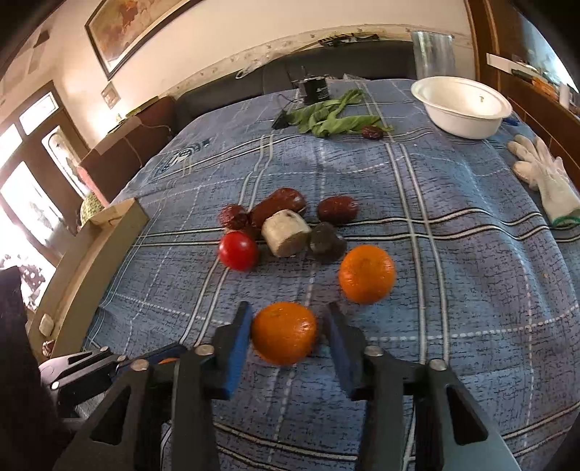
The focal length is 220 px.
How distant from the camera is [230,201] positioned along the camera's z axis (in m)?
0.23

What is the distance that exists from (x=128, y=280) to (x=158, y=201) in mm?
138

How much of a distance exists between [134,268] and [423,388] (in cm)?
27.4

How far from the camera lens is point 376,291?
10.9cm

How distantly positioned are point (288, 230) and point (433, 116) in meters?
0.26

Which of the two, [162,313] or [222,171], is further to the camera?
[222,171]

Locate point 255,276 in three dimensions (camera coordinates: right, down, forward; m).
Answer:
(-0.023, 0.019, 0.159)

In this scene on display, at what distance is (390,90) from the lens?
33.3cm

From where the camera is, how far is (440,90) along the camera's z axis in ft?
0.67

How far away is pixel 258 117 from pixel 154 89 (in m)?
1.90

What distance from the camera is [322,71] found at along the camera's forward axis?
885 millimetres

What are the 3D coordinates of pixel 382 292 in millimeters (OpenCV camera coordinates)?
(51, 23, 110)

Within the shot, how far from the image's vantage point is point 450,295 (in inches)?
4.12

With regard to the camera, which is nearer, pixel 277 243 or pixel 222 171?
pixel 277 243

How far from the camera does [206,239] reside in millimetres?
201

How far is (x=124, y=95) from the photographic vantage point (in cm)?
141.0

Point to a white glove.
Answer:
(547, 181)

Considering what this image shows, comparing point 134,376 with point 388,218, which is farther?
point 388,218
